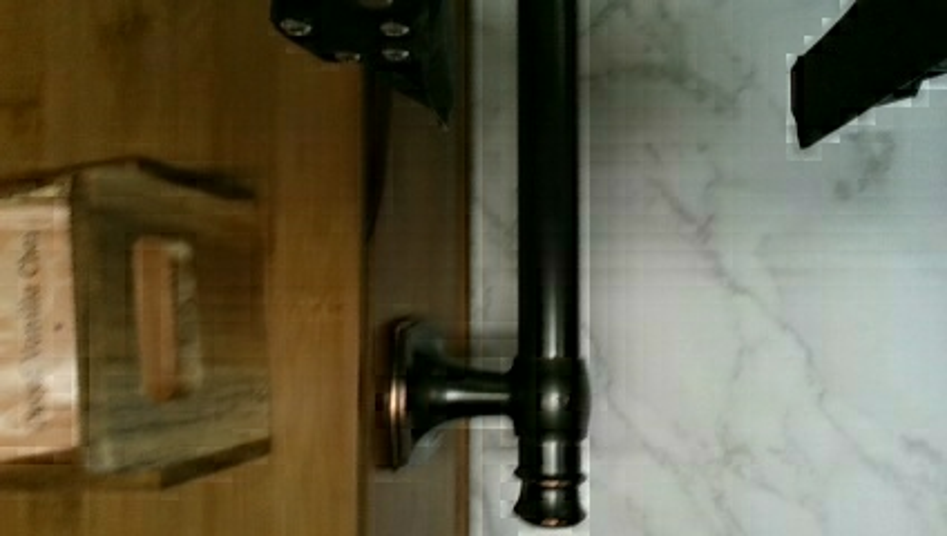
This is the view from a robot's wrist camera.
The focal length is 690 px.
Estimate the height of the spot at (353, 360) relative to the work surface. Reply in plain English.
It's 0mm up.
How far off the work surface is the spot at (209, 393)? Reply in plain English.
Its height is 27mm.
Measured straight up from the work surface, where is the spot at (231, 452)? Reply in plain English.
Its height is 20mm.
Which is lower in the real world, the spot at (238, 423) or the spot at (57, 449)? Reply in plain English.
The spot at (238, 423) is lower.
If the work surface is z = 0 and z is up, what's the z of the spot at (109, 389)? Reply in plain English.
It's 59mm up.
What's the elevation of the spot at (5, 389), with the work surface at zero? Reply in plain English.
Its height is 44mm.
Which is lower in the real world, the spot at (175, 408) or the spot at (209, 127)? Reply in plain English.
It's the spot at (209, 127).
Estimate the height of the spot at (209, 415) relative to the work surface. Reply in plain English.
Its height is 28mm.
